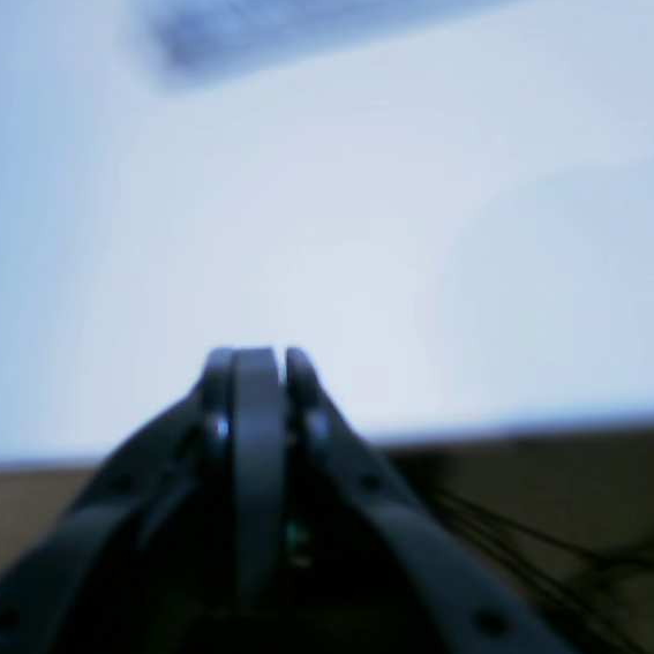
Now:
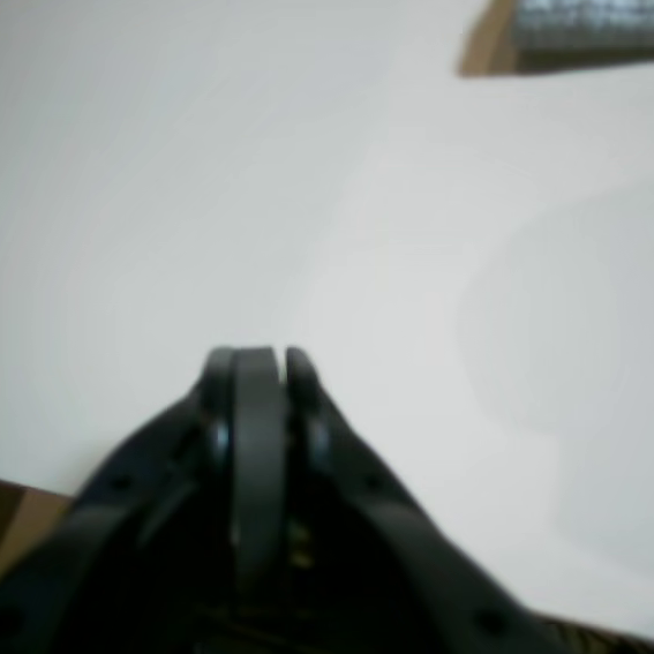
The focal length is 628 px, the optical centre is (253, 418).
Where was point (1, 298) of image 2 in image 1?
out of view
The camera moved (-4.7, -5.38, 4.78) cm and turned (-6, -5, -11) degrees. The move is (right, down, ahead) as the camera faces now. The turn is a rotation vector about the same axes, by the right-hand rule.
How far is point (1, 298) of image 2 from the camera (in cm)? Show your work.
Match in image 1: out of view, so can't triangulate
Depth ≈ 25.1 cm
